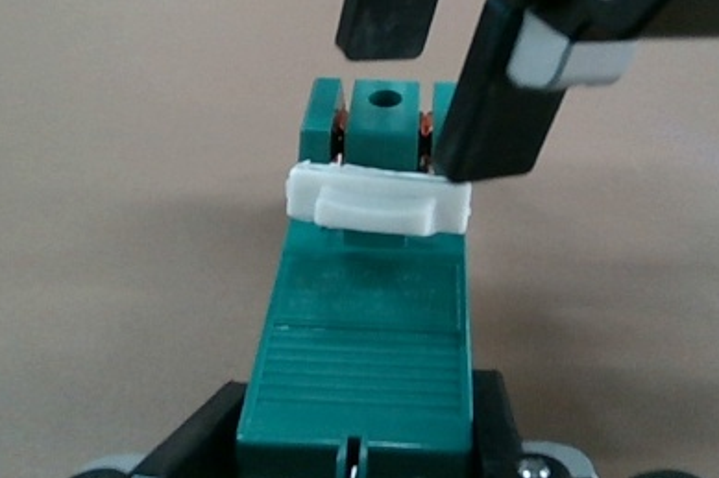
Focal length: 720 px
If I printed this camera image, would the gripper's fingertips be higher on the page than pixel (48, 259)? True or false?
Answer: false
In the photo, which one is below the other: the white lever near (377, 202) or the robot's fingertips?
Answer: the robot's fingertips
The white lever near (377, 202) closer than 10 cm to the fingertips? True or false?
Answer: true
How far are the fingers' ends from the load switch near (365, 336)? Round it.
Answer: 3 cm
